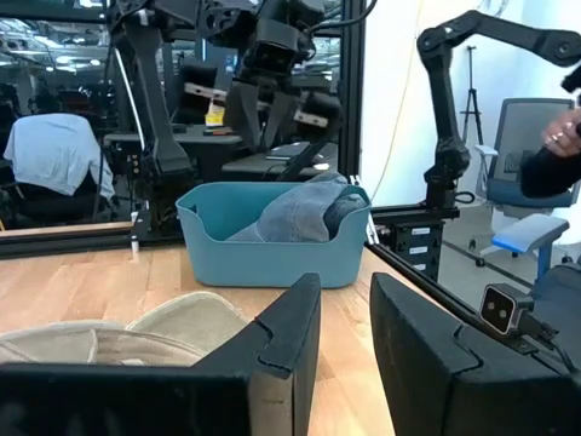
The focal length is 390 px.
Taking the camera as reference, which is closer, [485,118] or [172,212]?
[172,212]

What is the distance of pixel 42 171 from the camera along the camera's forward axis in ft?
9.409

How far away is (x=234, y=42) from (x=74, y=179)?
9.666 feet

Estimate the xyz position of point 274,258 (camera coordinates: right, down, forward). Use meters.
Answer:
(-0.022, 0.055, 0.532)

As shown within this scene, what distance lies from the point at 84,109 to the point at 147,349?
358.3 centimetres

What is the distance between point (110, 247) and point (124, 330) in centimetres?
43.0

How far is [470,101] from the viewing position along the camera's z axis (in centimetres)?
355.0

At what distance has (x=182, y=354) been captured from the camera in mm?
349

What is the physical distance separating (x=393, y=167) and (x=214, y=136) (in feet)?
8.434

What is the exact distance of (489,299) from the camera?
43.6 cm

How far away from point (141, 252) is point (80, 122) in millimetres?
2862

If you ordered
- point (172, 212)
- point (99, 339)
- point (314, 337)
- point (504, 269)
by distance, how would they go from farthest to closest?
point (504, 269) > point (172, 212) > point (99, 339) > point (314, 337)

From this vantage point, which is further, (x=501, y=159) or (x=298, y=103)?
(x=501, y=159)

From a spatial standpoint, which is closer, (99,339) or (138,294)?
(99,339)

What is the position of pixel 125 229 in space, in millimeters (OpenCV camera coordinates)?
(-327, 23, 785)

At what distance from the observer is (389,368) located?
87 millimetres

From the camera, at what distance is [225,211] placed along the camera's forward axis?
2.236 ft

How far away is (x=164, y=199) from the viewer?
71.2cm

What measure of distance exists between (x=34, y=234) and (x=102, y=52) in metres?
3.163

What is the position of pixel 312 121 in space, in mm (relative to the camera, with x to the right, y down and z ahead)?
(28, -118, 480)

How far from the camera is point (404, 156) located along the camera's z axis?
3.511 metres

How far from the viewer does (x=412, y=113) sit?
3.431m

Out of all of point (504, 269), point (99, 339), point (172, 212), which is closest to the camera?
point (99, 339)
